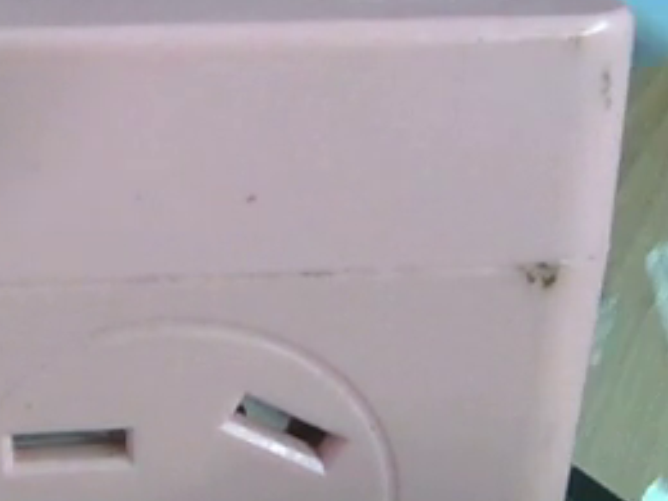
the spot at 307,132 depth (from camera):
61mm.
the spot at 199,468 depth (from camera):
69mm.
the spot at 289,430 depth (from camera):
72mm.
